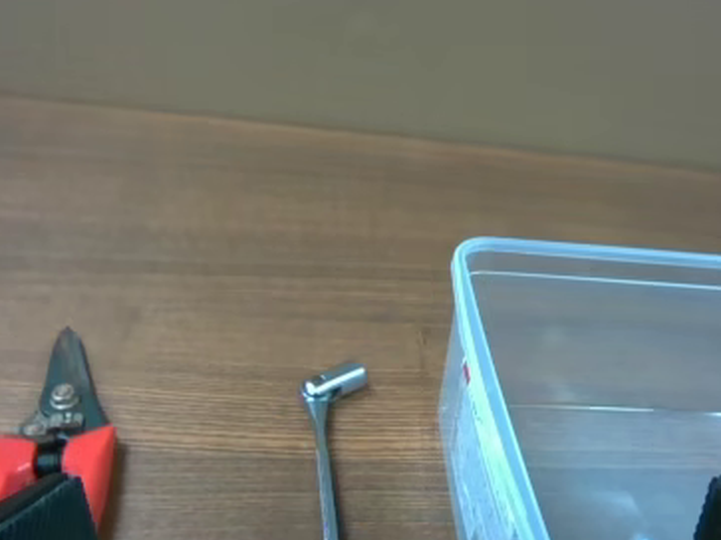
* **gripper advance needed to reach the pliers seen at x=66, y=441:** 14.4 cm
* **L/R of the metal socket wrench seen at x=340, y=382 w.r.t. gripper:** Left
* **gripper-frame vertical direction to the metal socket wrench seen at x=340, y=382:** Down
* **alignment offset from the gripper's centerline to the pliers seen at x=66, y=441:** Left by 14.2 cm and down by 11.1 cm
